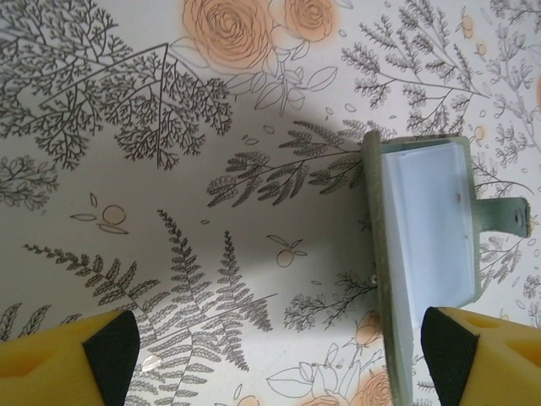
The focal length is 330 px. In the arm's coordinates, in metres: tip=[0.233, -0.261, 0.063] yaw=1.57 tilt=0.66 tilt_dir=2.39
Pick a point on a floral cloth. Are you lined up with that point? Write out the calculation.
Floral cloth: pixel (183, 186)
Spot straight below the gripper: (223, 288)
Gap right in the picture ≈ -0.017 m
Gap up in the picture ≈ 0.042 m
Picture right, in the arm's axes = (cos(yaw), sin(yaw)) = (cos(1.57), sin(1.57)) = (0.001, 1.000)
Picture up, in the arm's axes = (-sin(yaw), cos(yaw)) = (-1.000, 0.001)
Move = gap right × picture right + gap up × picture up = -0.017 × (0.001, 1.000) + 0.042 × (-1.000, 0.001) = (-0.042, -0.017) m
Goal = tip + move = (0.233, -0.261) + (-0.042, -0.017) = (0.191, -0.278) m
Distance to move = √((-0.042)² + (-0.017)²) = 0.045 m
Lined up (within 0.02 m)? 0.045 ≥ 0.02, so no
